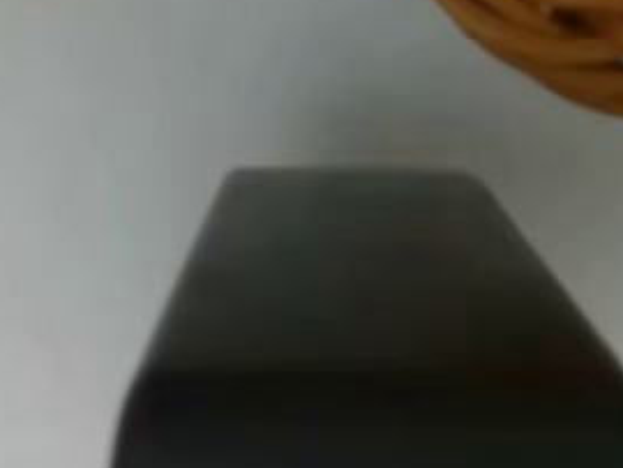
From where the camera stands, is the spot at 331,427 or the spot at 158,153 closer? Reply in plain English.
The spot at 331,427.
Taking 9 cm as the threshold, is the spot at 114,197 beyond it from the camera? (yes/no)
yes
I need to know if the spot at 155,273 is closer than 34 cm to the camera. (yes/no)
yes
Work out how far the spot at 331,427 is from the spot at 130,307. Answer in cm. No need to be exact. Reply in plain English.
It's about 13 cm.
